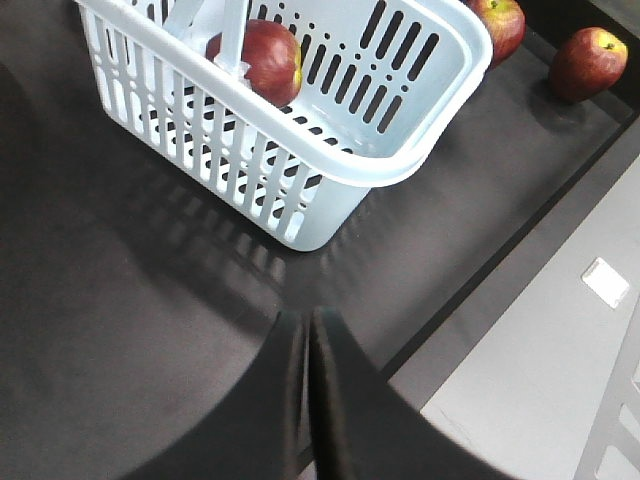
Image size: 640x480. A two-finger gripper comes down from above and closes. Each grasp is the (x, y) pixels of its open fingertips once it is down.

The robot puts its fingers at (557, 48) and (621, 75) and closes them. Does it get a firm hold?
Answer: Yes

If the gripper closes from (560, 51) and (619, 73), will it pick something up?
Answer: Yes

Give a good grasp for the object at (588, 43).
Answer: [[561, 34], [619, 90]]

